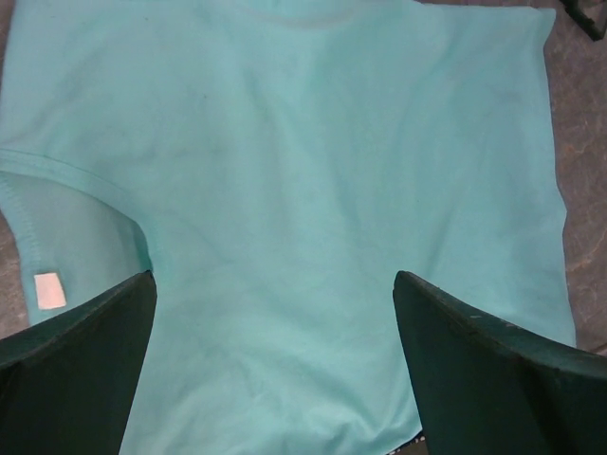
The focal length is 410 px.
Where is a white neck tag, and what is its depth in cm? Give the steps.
Pixel: (48, 289)
Edge pixels: (47, 273), (52, 308)
Size in the image = √((52 − 47)² + (308 − 273)²) = 35 px
Actual size ≈ 2.4 cm
Depth = focal length × actual size ÷ size in the image = 410 × 2.4 ÷ 35 = 28.1 cm
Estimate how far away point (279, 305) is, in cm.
35.6
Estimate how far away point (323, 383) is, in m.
0.370
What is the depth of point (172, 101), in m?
0.315
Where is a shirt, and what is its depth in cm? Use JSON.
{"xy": [298, 171], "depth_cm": 36.2}
